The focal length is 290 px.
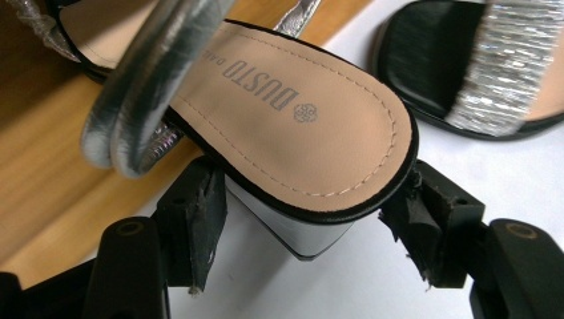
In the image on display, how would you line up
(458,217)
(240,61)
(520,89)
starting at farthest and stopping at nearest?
(520,89), (240,61), (458,217)

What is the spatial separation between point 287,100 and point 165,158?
0.264 ft

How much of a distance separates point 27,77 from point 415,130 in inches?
7.86

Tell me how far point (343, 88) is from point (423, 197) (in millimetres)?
40

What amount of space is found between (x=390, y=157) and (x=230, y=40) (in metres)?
0.07

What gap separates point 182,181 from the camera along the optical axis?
0.08 meters

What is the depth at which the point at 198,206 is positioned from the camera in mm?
73

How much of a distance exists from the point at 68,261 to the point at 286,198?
0.12 metres

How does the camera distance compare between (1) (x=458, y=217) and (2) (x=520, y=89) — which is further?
(2) (x=520, y=89)

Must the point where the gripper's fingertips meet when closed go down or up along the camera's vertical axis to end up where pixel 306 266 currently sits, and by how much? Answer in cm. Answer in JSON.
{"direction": "down", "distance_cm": 4.5}

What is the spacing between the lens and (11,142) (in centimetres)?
14.8

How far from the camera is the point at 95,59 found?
0.13 meters

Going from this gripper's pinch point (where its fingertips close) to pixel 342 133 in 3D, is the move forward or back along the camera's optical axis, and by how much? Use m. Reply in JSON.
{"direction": "back", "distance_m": 0.030}

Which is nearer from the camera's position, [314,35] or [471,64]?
[471,64]

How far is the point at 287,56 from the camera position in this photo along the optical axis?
0.10 m

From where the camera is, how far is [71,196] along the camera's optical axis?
0.14 meters

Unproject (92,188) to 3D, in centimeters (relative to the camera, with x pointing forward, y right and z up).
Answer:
(14.0, -9.3, -1.4)

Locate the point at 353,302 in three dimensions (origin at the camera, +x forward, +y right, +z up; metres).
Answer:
(0.139, 0.034, -0.069)

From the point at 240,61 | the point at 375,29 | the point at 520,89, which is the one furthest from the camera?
the point at 375,29

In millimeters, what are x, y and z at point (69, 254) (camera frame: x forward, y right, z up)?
(128, -95, -43)

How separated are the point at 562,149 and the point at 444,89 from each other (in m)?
0.09

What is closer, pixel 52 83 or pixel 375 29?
pixel 52 83

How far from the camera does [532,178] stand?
163 mm

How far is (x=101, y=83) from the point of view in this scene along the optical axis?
0.507 feet

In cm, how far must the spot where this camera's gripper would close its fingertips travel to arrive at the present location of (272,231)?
4.5

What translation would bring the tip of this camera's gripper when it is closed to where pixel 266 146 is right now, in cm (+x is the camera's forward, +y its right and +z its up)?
(-3.0, -1.4, 1.1)

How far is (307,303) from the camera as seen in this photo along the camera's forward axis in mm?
137
